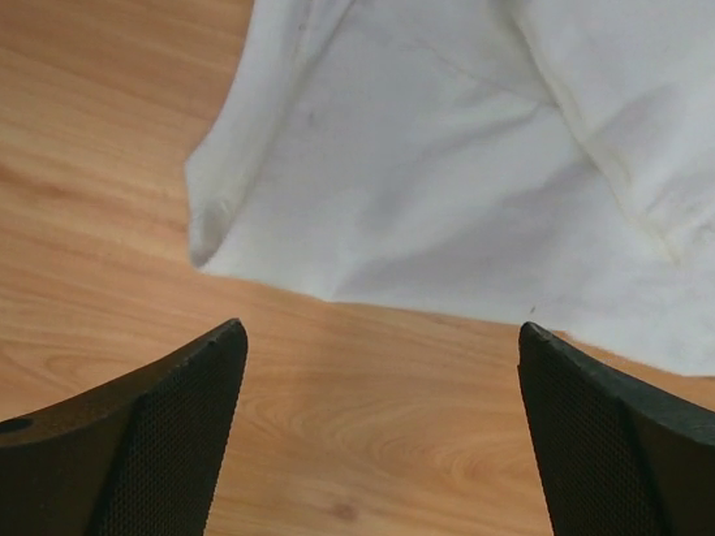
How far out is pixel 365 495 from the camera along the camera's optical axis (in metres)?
0.28

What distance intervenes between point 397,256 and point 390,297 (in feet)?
0.07

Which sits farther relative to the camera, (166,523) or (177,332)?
(177,332)

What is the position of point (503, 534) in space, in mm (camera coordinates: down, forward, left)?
(162, 300, -88)

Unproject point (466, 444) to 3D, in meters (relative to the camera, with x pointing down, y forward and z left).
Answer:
(0.097, 0.276, -0.060)

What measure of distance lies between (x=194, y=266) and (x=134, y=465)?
15.3 centimetres

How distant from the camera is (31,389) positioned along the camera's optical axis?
0.25m

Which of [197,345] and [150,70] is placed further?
[150,70]

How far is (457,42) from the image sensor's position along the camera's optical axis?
8.13 inches

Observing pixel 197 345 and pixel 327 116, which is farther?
pixel 327 116

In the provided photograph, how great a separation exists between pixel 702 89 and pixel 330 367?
0.21 m

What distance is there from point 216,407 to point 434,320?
14.2cm

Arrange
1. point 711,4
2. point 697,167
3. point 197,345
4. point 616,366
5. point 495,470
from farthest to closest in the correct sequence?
1. point 495,470
2. point 616,366
3. point 697,167
4. point 711,4
5. point 197,345

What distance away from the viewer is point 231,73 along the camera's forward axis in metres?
0.21

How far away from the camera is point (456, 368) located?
259mm

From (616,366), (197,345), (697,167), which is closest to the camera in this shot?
(197,345)

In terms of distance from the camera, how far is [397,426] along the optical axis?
0.884 feet

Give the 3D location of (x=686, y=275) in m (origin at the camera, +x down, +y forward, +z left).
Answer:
(0.004, 0.247, -0.167)

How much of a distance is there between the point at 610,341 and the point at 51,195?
0.27m

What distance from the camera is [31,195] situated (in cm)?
22.1

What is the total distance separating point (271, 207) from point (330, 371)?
87 mm

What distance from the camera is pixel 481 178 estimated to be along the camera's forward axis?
226 mm

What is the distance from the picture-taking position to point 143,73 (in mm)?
206
